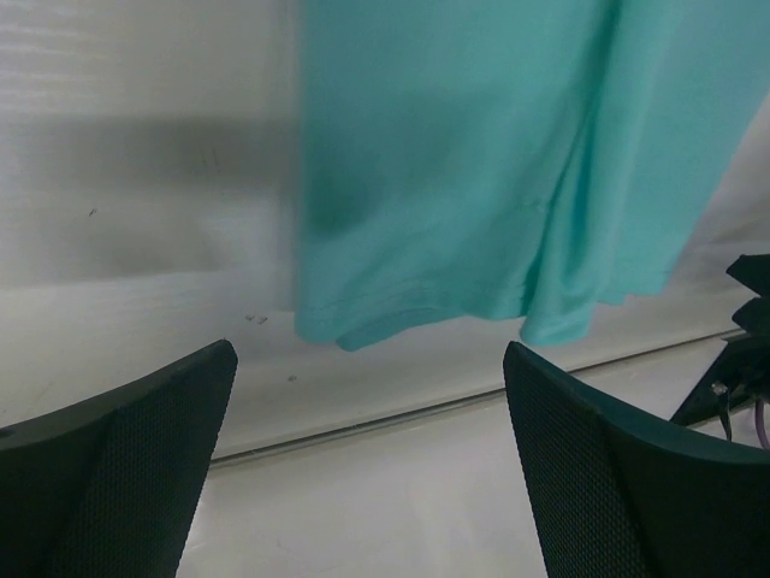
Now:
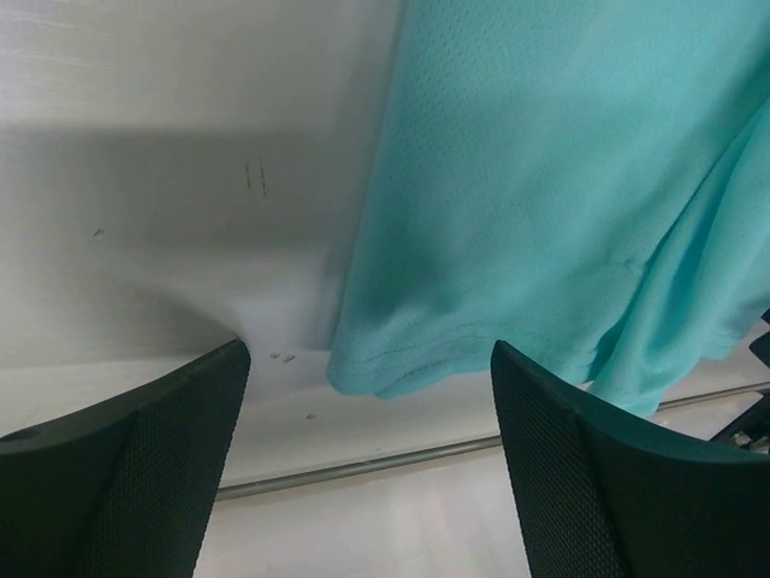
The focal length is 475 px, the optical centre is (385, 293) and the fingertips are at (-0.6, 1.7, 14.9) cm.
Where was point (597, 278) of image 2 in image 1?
[512, 221]
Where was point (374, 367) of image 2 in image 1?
[331, 314]
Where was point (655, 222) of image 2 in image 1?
[550, 166]
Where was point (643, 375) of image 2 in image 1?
[562, 298]
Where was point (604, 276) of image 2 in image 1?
[518, 219]
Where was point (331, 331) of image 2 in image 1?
[292, 290]
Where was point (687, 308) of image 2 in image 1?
[587, 235]
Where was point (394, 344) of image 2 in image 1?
[345, 293]
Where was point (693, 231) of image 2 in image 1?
[580, 170]
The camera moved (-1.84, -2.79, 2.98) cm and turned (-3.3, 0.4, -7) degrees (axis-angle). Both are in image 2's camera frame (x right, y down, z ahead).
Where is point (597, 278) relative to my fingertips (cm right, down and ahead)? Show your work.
Match in image 1: (512, 221)
Lens distortion: small
With the camera's turn undone = (512, 221) rotated by (3.3, -0.4, 7) degrees = (519, 209)
Parallax in x = 519 − 597 = -78 px
Pixels from centre = 519 − 385 = 134 px
Depth = (focal length × move right − pixels from centre × move ahead) ÷ parallax = (475 × (-1.84) − 134 × 2.98) ÷ (-78) = (-874 − 399.32) ÷ (-78) = -1273.32 ÷ (-78) = 16.3 cm
Right of the camera = (x − centre x) × depth ÷ focal length = (597 − 385) × 16.3 ÷ 475 = 7.3 cm
Down from the camera = (y − centre y) × depth ÷ focal length = (278 − 293) × 16.3 ÷ 475 = -0.5 cm
Offset = (right, down, depth) − fingertips = (7.3, -0.5, 16.3) − (-0.6, 1.7, 14.9) = (7.9, -2.2, 1.4) cm
Between the fingers? no
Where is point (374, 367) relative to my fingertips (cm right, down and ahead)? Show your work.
Match in image 1: (331, 314)
Lens distortion: small
With the camera's turn undone = (331, 314) rotated by (3.3, -0.4, 7) degrees = (327, 280)
Parallax in y = 280 − 367 = -87 px
Pixels from centre = 280 − 293 = -13 px
Depth = (focal length × move down − pixels from centre × move ahead) ÷ parallax = (475 × (-2.79) − (-13) × 2.98) ÷ (-87) = (-1325.25 − (-38.74)) ÷ (-87) = -1286.51 ÷ (-87) = 14.8 cm
Right of the camera = (x − centre x) × depth ÷ focal length = (374 − 385) × 14.8 ÷ 475 = -0.3 cm
Down from the camera = (y − centre y) × depth ÷ focal length = (367 − 293) × 14.8 ÷ 475 = 2.3 cm
Offset = (right, down, depth) − fingertips = (-0.3, 2.3, 14.8) − (-0.6, 1.7, 14.9) = (0.3, 0.6, -0.1) cm
Between the fingers? yes
